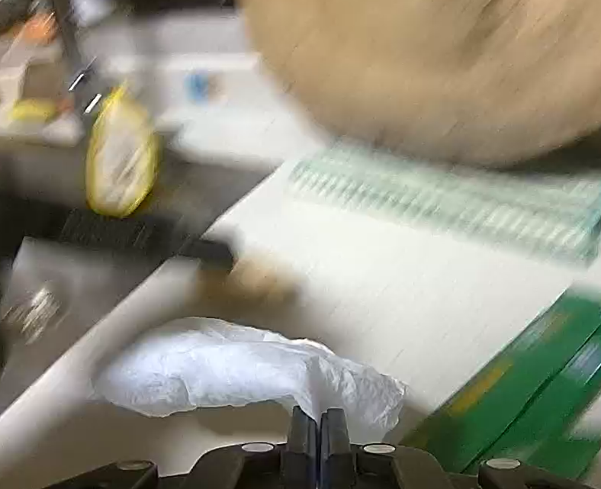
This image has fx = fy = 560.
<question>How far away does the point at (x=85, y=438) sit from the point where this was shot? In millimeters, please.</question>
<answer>It's 277 mm away.</answer>
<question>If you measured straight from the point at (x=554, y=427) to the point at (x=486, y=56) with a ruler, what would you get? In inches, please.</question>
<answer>Roughly 9.7 in in a straight line.</answer>
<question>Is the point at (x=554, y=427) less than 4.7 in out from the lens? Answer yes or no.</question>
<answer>No.</answer>
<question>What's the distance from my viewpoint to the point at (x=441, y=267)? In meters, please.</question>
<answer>Somewhere near 0.342 m.</answer>
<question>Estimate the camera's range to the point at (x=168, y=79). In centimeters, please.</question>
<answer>It's roughly 64.8 cm from the lens.</answer>
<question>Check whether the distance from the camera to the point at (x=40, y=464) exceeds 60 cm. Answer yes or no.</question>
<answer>No.</answer>
